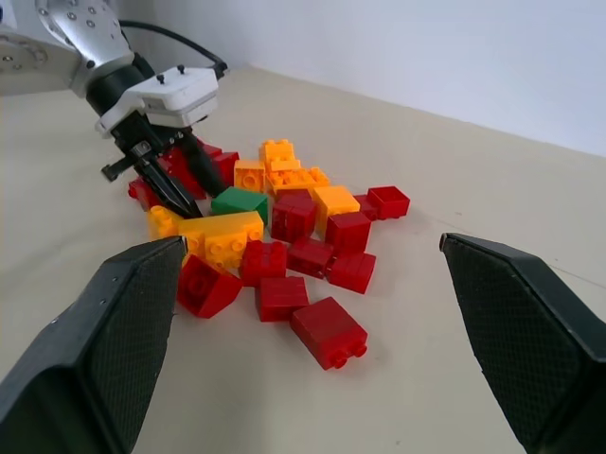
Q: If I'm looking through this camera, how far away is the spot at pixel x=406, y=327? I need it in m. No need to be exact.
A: 0.25 meters or so.
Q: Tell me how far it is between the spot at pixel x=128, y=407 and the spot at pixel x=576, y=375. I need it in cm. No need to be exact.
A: It comes to 8 centimeters.
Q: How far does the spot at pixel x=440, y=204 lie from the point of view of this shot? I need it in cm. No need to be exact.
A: Close to 40 centimeters.
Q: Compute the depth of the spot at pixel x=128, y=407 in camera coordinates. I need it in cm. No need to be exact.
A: Estimated at 7 centimeters.
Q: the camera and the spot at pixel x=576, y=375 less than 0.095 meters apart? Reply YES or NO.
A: YES
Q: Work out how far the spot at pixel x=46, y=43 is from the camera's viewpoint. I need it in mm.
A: I'd say 241 millimeters.
